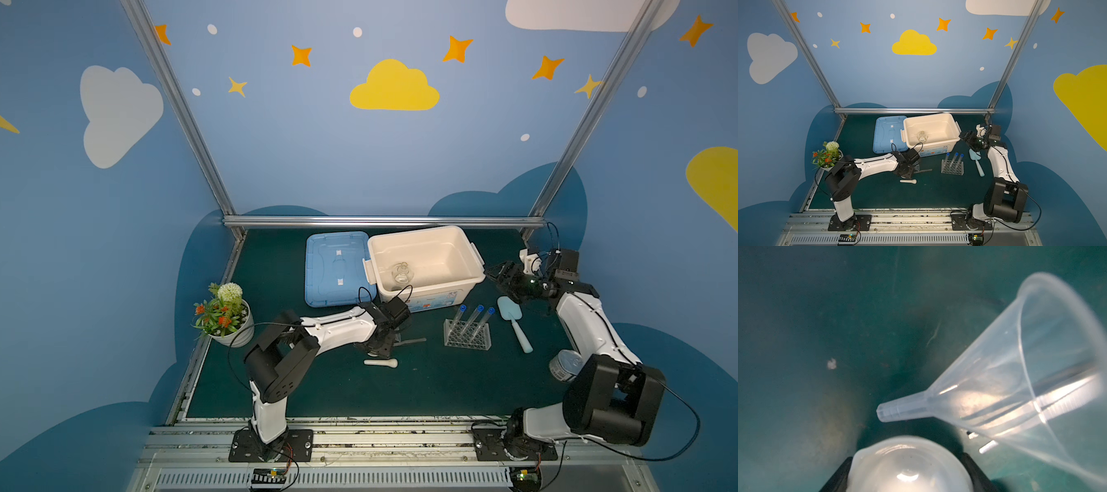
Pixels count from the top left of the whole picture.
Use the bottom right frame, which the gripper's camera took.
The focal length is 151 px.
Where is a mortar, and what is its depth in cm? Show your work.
Position in the image: (908, 469)
Edges: (851, 465), (964, 465)
Size in the image = 964 - 851 = 113 px
Real size ≈ 6.1 cm
Depth = focal length · real size / size in the image = 151 · 6.1 / 113 = 8.2 cm
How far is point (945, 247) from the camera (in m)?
0.07
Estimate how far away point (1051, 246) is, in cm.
6.7
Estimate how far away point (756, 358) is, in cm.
8.6
